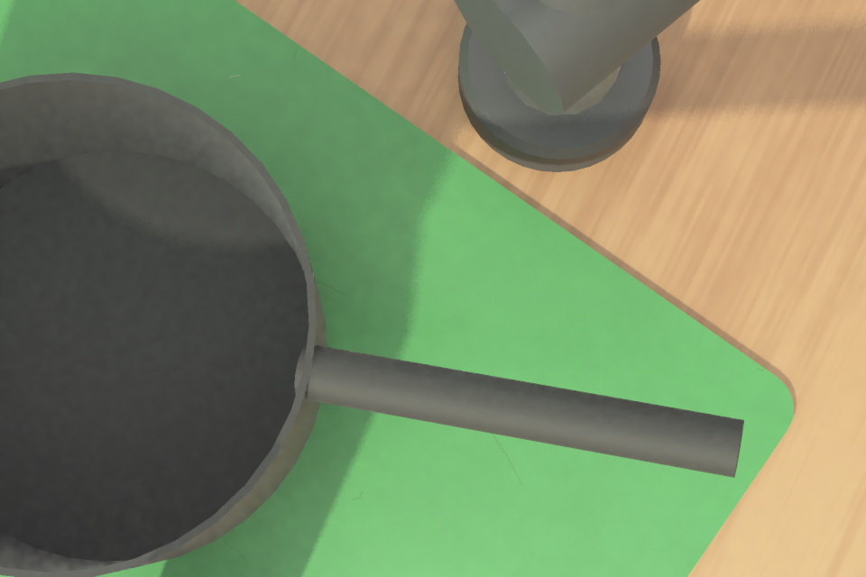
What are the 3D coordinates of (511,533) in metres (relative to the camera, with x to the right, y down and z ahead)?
(0.035, 0.110, 0.765)

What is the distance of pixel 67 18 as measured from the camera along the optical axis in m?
0.80

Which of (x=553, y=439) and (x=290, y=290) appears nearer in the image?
(x=553, y=439)

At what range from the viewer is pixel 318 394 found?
663mm

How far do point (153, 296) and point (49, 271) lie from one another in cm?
5.0

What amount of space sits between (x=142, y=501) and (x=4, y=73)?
21.2cm

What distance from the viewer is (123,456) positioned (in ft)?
2.52

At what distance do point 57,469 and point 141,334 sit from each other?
0.234 ft

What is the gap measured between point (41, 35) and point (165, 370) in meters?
0.17

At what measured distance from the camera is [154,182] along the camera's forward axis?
0.79 m

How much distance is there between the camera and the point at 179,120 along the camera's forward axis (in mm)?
702

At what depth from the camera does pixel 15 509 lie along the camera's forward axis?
0.76 metres

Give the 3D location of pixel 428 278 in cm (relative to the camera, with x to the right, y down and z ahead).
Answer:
(-0.2, -0.5, 78.3)

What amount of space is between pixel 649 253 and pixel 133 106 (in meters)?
0.25

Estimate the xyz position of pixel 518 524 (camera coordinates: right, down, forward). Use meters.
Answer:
(0.038, 0.106, 0.766)

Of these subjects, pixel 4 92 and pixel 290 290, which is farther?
pixel 290 290

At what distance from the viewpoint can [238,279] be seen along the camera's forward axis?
2.554 ft

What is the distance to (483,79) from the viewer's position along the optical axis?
0.76 m

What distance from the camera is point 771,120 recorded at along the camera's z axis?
2.612ft

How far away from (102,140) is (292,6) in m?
0.11
